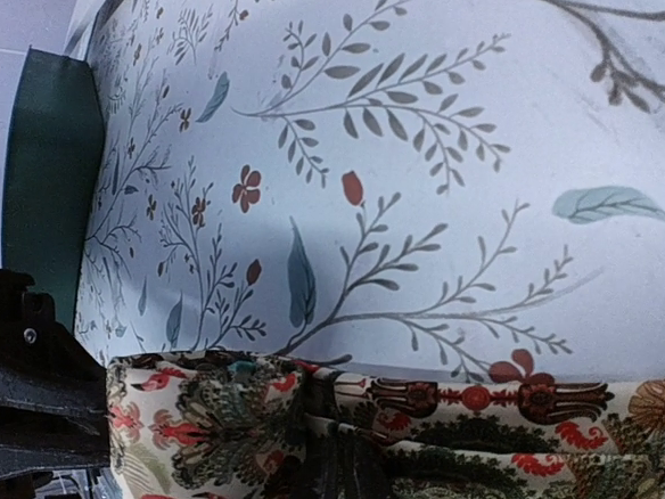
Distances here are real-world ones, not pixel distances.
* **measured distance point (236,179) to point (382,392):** 3.6 in
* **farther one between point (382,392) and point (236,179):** point (236,179)
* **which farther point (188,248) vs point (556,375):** point (188,248)
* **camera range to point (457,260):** 3.2 in
